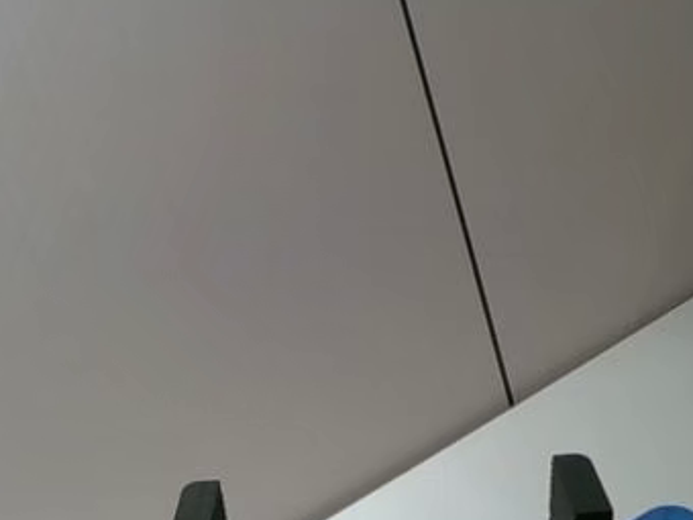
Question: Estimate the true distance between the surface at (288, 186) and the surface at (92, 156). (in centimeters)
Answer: 12.1cm

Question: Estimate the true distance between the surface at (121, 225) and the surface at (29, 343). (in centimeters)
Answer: 8.3cm

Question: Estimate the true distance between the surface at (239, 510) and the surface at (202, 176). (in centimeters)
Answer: 22.1cm

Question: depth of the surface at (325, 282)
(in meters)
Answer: 0.534m

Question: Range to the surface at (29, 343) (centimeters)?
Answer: 45.8cm

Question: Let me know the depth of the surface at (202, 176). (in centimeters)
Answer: 48.4cm

